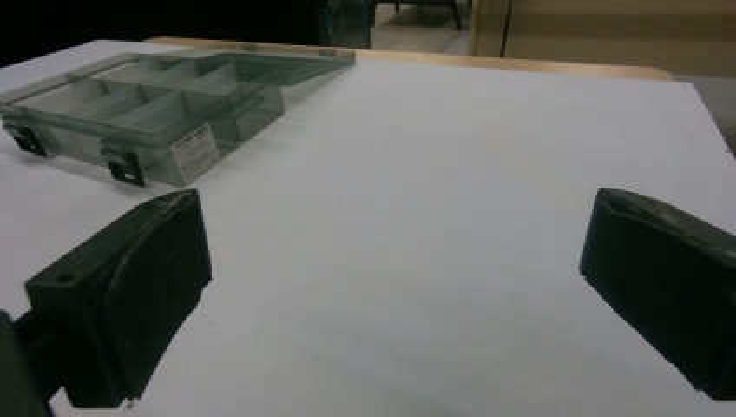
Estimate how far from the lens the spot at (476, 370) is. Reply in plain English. The depth is 6 in.
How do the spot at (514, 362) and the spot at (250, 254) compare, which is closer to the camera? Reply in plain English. the spot at (514, 362)
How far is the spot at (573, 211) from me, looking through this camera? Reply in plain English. Depth: 8 in.
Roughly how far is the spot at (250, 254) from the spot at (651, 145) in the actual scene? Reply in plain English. Just about 10 in.
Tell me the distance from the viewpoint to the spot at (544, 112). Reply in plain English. The camera is 12 in from the spot at (544, 112).
